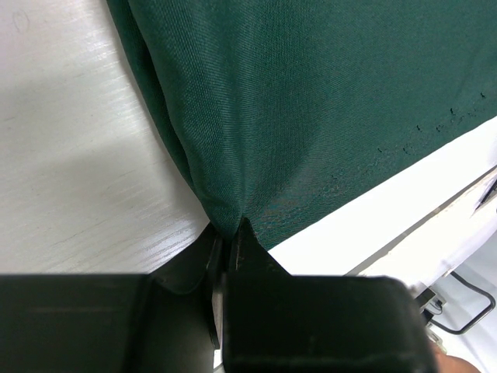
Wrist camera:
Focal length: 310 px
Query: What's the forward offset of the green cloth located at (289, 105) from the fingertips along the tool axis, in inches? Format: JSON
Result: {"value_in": 1.1}
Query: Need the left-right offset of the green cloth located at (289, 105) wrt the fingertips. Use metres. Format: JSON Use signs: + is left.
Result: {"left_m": -0.025}
